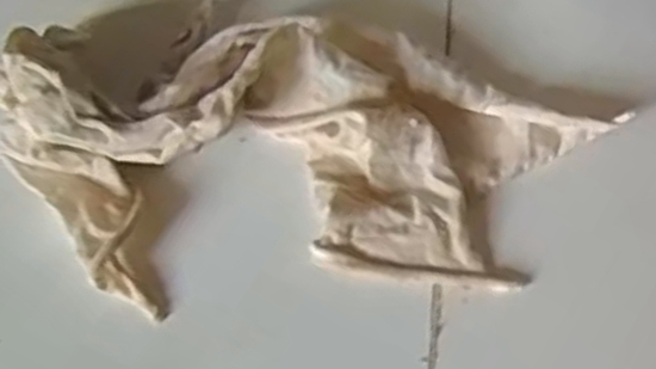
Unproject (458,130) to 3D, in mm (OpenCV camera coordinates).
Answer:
(72, -29, 512)

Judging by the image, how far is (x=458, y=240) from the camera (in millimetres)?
478

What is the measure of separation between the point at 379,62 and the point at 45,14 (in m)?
0.205

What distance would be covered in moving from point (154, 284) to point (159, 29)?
0.502 ft

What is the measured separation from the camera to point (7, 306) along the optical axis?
514mm

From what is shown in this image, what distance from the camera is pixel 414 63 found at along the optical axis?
51.6cm

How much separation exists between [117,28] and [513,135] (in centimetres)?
22.8

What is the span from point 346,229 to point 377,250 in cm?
1.9

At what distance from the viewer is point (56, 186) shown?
50.4 cm

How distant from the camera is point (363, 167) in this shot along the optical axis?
0.499 metres

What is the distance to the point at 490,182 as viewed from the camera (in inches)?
19.46

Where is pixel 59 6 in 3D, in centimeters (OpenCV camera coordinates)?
(-15.5, -10.3, 58.8)

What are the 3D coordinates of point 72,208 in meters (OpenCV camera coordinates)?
(-0.127, 0.013, 0.498)

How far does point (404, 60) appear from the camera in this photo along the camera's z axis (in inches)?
20.36

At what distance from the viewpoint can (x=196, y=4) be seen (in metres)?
0.568

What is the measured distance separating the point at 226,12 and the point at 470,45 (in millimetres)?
140

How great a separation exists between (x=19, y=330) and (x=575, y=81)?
0.326m

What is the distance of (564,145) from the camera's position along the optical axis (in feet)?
1.624
